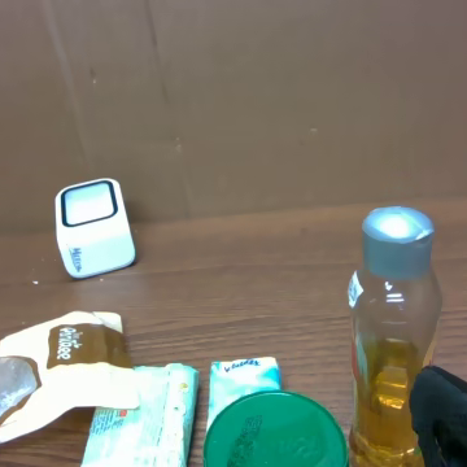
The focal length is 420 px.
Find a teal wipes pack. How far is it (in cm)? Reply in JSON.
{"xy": [247, 376], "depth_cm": 30.2}
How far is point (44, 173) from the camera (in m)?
0.670
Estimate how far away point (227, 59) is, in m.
0.543
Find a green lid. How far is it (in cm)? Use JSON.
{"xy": [273, 430], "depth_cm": 19.6}
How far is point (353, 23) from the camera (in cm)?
49.8
